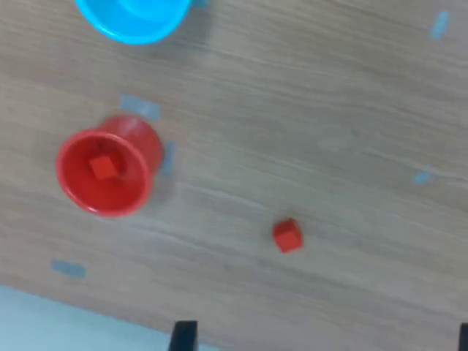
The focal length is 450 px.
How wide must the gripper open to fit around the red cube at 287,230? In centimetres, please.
Around 3.3 cm.
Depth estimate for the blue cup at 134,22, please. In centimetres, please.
Around 41.1 cm.
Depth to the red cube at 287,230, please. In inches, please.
Around 19.6 in.
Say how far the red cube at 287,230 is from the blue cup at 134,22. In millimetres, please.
Around 266 mm.
